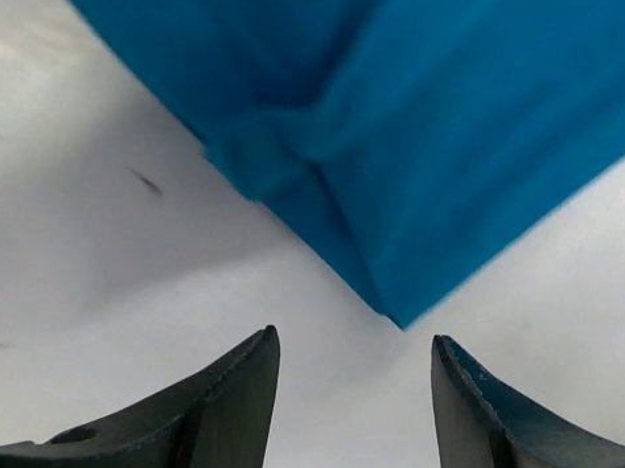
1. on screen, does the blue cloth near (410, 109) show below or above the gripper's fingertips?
Above.
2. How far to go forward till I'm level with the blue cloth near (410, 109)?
0.070 m.
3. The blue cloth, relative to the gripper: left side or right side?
Right.
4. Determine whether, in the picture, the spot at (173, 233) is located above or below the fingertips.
Above.
